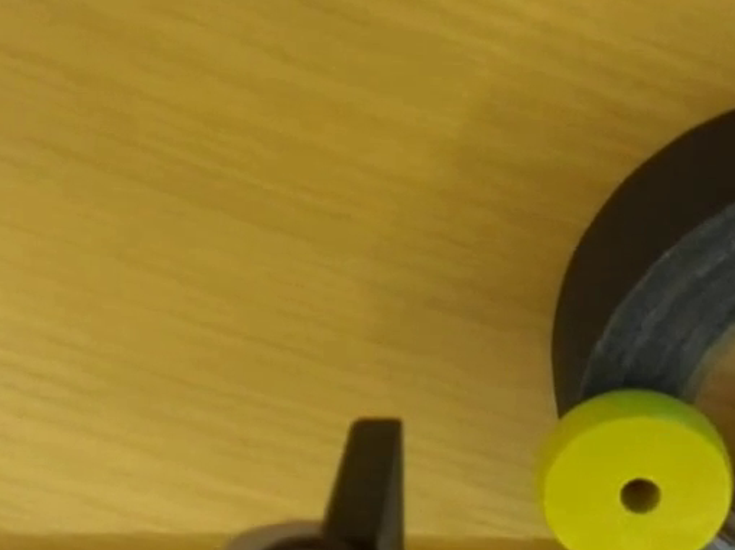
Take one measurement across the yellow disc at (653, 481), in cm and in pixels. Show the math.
Actual size ≈ 3.6 cm
Edge pixels: (539, 481), (732, 481)
Size in the image = 732 - 539 = 193 px
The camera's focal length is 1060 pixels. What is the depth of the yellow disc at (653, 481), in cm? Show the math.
Distance from the camera = focal length · actual size / size in the image = 1060 · 3.6 / 193 = 19.8 cm
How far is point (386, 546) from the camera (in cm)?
13.0
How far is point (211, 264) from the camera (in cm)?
23.9
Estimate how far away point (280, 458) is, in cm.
26.1
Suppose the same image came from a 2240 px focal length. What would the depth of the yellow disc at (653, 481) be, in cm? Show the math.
Distance from the camera = focal length · actual size / size in the image = 2240 · 3.6 / 193 = 41.8 cm
